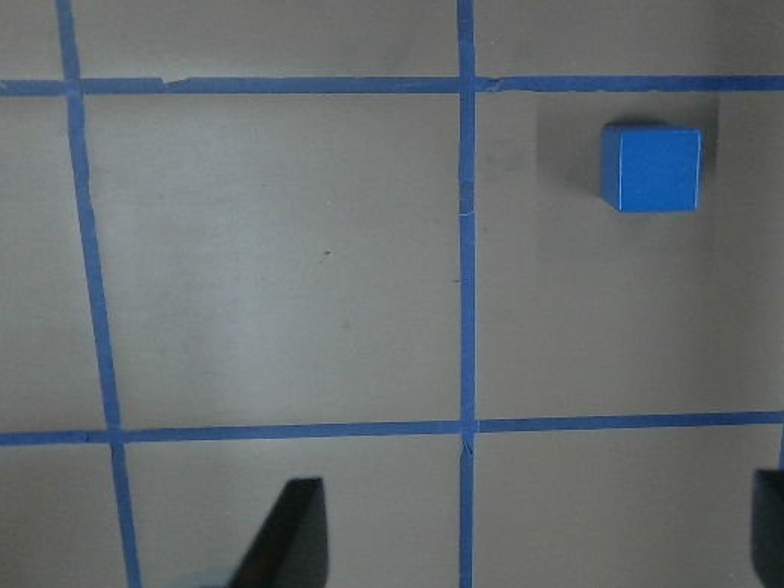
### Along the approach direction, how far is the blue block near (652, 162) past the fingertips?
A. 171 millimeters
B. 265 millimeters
B.

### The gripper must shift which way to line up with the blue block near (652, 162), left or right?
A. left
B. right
B.

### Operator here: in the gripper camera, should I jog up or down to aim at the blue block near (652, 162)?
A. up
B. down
A.

